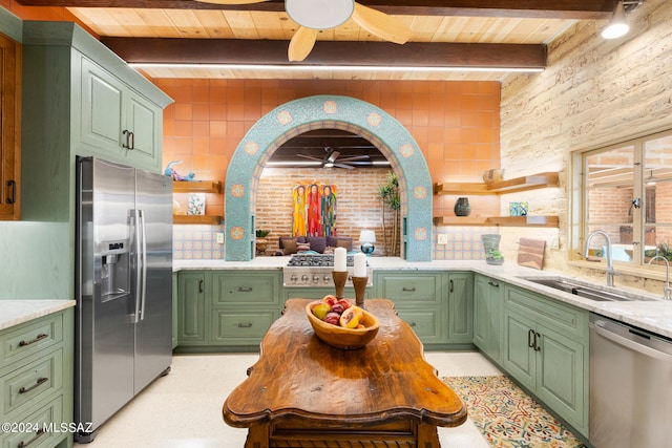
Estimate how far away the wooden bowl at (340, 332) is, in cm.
136.7
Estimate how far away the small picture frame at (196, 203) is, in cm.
380.3
